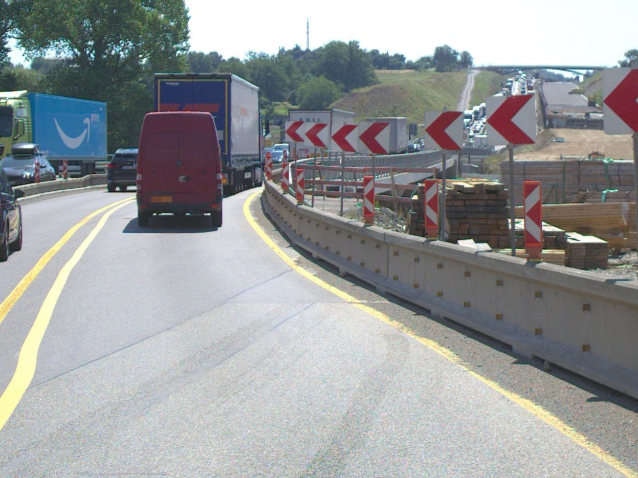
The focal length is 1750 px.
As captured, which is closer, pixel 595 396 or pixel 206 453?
pixel 206 453

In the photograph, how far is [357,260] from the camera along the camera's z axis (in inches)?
1065

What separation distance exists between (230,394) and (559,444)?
301 centimetres

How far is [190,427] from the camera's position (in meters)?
10.8

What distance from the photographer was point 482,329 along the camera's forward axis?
17422 mm

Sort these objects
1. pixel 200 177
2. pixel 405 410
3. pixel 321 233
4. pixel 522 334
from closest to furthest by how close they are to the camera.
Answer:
pixel 405 410 → pixel 522 334 → pixel 321 233 → pixel 200 177

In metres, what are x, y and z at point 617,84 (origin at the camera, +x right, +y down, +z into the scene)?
(2.19, -1.13, 12.89)

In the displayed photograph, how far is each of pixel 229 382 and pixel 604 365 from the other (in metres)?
2.79

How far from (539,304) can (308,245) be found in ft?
61.9

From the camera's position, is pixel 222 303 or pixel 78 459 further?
pixel 222 303

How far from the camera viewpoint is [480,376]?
44.6 ft

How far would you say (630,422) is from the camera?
11.1 metres

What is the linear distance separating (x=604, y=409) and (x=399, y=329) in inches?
237

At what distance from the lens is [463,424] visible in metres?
11.0

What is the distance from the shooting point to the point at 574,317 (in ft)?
46.1

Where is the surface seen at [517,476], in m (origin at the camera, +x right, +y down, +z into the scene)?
(1.03, 1.23, 9.12)

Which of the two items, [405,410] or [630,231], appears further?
[630,231]

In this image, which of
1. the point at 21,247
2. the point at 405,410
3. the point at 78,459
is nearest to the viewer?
the point at 78,459

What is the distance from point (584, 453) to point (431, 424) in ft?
4.34

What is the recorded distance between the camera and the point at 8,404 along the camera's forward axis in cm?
1193

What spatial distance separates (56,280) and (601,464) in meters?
15.9

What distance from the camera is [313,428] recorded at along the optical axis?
10.8 meters

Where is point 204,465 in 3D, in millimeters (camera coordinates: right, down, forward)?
(-621, 1220, 9482)
